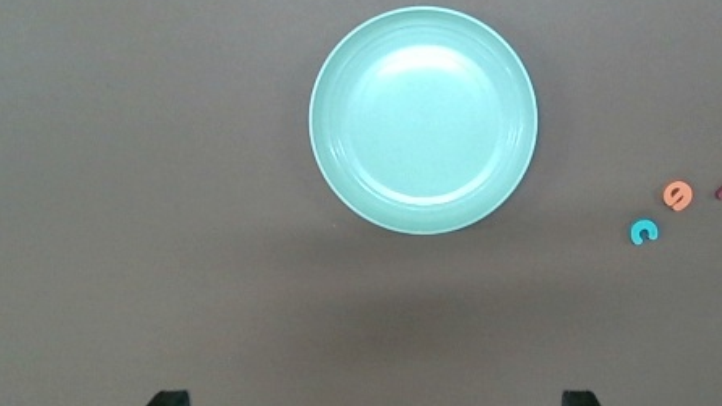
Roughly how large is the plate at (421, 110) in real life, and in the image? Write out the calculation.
Actual size ≈ 19.7 cm
Opposite edges: (423, 7), (423, 233)
Size in the image = 233 − 7 = 226 px
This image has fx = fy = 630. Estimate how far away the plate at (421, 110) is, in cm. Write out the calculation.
Distance from the camera = focal length × actual size ÷ size in the image = 630 × 19.7 ÷ 226 = 54.9 cm
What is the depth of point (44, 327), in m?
0.602
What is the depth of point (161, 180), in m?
0.579
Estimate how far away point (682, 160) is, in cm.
56.4
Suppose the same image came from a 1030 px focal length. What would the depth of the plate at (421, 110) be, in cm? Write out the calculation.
Distance from the camera = focal length × actual size ÷ size in the image = 1030 × 19.7 ÷ 226 = 89.8 cm
